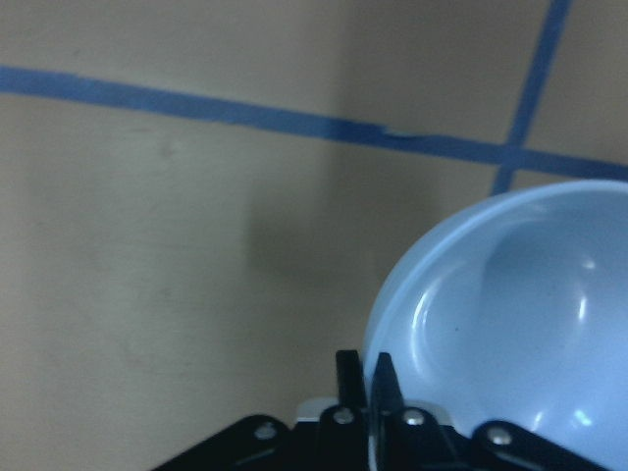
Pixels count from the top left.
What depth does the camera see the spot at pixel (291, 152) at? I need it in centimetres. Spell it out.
Twenty-one centimetres
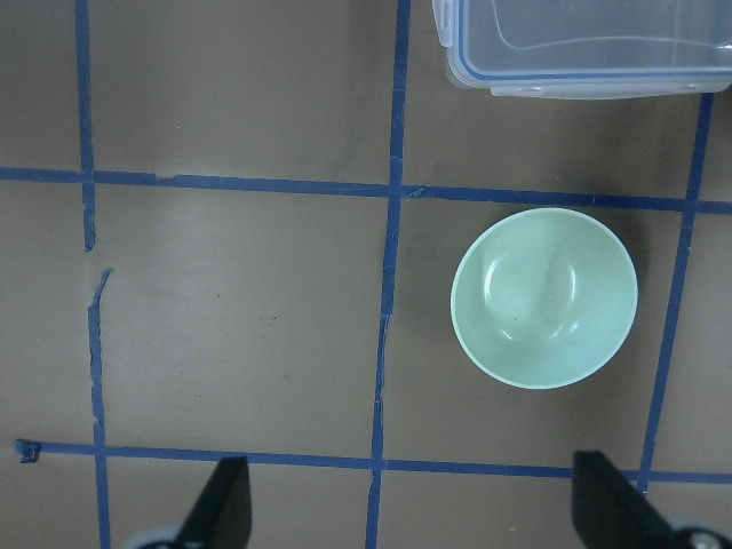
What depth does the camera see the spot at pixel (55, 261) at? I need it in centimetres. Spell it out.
Forty-four centimetres
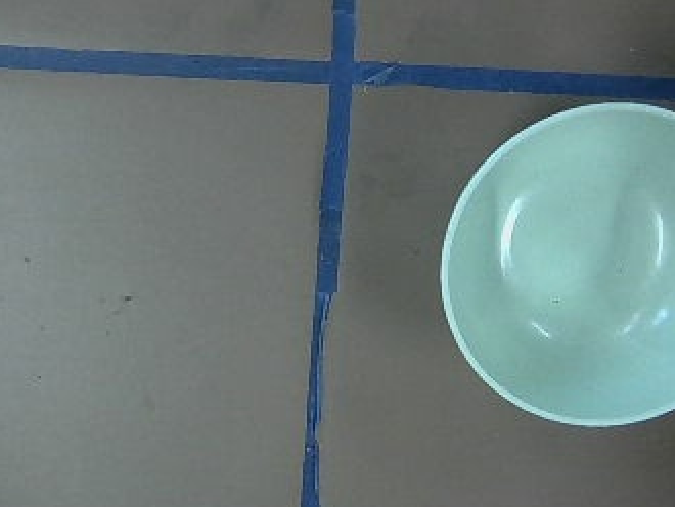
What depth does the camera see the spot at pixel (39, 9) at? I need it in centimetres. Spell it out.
Forty-one centimetres
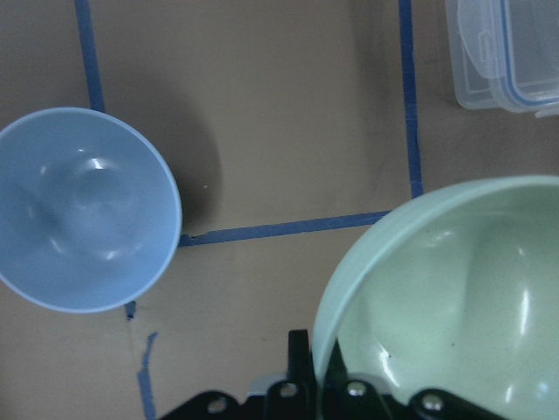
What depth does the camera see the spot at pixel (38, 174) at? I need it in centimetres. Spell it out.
Thirty centimetres
